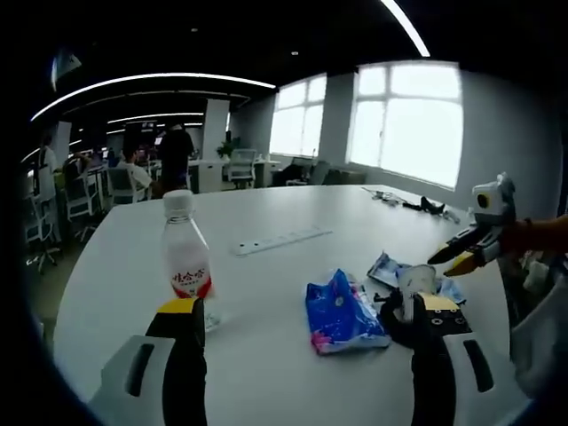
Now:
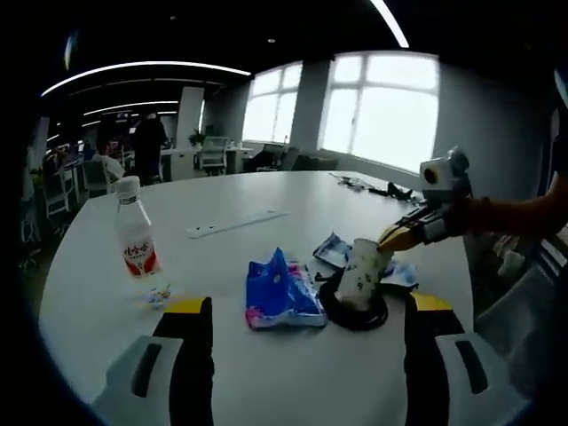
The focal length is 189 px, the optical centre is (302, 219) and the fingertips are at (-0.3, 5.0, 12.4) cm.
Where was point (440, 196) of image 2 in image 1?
[491, 220]
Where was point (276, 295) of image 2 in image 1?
[341, 319]
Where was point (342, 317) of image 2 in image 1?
[403, 336]
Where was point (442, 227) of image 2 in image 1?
[497, 250]
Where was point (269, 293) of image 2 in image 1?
[333, 316]
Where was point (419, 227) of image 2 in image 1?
[479, 251]
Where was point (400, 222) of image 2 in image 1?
[451, 242]
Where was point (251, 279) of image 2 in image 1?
[311, 301]
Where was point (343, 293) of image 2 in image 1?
[405, 314]
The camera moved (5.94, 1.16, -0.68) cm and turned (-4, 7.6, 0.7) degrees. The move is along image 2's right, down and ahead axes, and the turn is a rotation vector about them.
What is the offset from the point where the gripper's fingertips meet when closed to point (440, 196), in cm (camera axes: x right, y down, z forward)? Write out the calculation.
Match in image 1: (491, 220)
Lens distortion: too large to triangulate
Depth by eye ≈ 21.7 cm
Right of the camera ≈ 19.8 cm
Down from the camera ≈ -3.2 cm
Offset = (right, down, depth) - fingertips = (19.8, -3.2, 21.7) - (-0.3, 5.0, 12.4) = (20.1, -8.2, 9.3) cm
Between the fingers? no
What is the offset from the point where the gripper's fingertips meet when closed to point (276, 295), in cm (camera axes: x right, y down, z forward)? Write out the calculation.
Match in image 1: (341, 319)
Lens distortion: too large to triangulate
Depth by eye ≈ 25.1 cm
Right of the camera ≈ -3.8 cm
Down from the camera ≈ 10.9 cm
Offset = (right, down, depth) - fingertips = (-3.8, 10.9, 25.1) - (-0.3, 5.0, 12.4) = (-3.5, 5.9, 12.7) cm
Between the fingers? no
